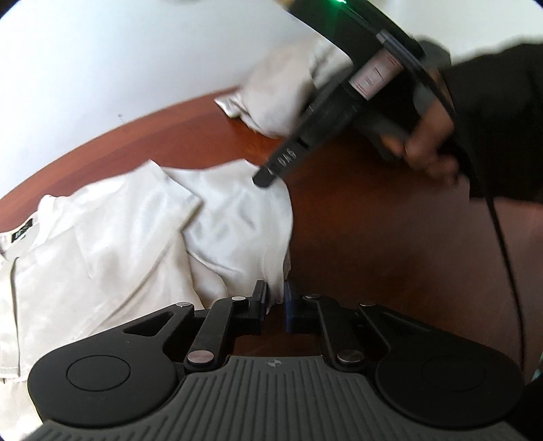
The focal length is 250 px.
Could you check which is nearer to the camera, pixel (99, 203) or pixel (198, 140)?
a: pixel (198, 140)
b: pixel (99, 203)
b
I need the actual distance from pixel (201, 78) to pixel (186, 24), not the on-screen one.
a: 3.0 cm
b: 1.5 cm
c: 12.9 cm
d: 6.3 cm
c
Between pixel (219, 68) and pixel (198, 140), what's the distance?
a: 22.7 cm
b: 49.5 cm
a
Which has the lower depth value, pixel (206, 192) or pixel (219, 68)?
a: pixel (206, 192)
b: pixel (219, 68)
a
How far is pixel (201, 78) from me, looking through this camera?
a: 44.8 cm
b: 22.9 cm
a
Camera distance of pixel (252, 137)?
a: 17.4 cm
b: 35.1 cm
b
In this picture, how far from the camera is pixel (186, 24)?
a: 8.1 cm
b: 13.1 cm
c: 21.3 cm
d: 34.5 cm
d
